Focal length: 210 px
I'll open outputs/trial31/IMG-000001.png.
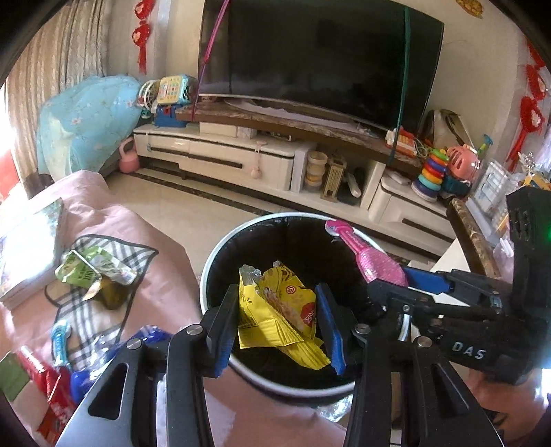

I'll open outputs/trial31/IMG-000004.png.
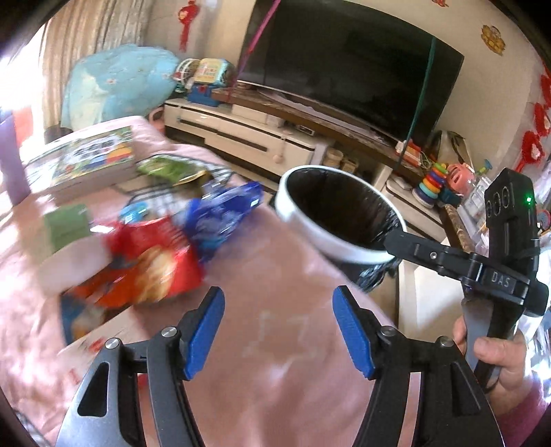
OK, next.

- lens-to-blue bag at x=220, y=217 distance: 166 mm.
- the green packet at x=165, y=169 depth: 232 mm.
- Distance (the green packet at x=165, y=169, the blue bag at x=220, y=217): 134 mm.
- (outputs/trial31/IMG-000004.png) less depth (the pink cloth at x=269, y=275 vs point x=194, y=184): The pink cloth at x=269, y=275.
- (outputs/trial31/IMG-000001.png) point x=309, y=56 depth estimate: 719 mm.
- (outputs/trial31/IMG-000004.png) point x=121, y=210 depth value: 199 mm.
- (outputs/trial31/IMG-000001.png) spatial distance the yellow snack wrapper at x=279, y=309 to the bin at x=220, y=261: 114 mm.
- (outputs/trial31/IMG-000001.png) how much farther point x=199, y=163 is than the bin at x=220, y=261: 838 mm.
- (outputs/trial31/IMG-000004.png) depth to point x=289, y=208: 234 mm.
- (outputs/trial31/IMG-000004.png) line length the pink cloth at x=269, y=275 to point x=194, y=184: 151 mm.
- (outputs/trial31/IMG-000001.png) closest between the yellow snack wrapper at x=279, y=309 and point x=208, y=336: Point x=208, y=336.
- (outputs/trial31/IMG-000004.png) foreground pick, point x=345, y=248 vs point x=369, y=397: Point x=369, y=397.
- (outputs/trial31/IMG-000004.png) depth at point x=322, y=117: 957 mm.
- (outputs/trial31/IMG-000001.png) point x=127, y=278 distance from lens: 157 mm.
